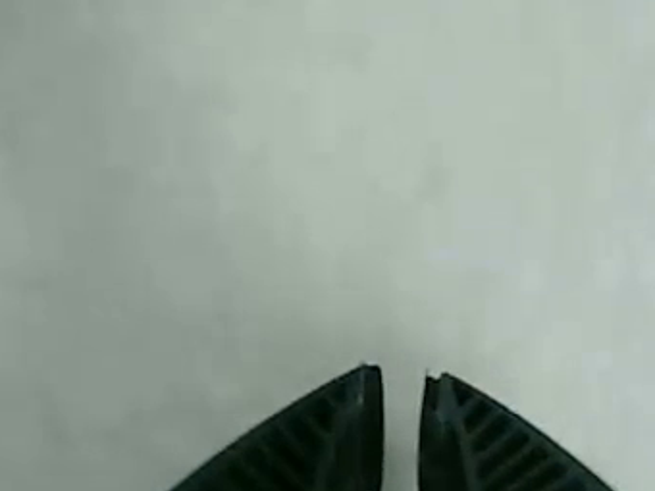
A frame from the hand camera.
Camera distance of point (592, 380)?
0.128 metres

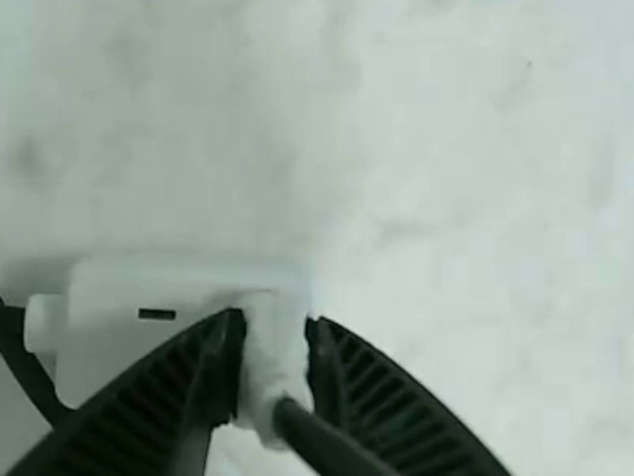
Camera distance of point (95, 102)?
0.158 metres

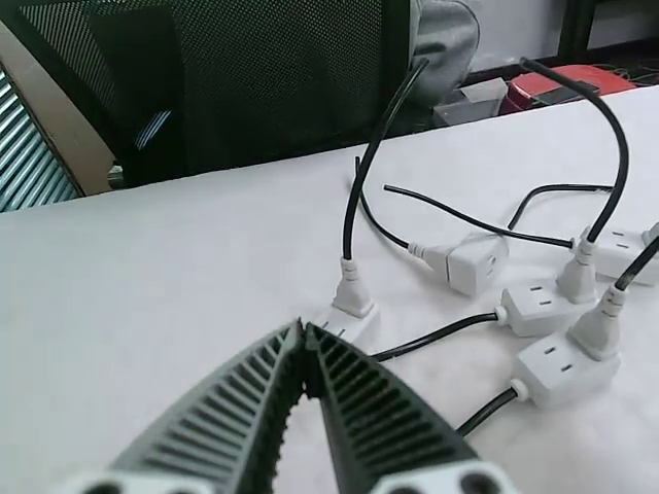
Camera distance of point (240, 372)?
0.107 metres

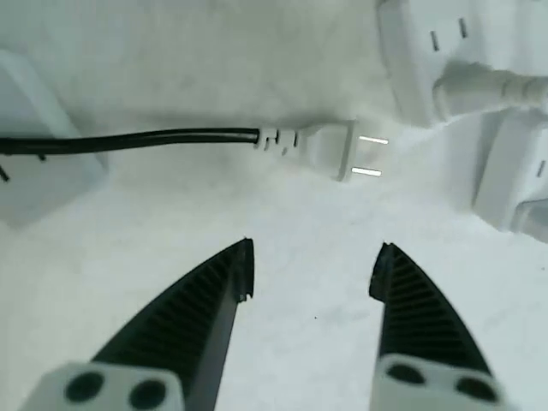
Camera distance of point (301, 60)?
0.151 metres

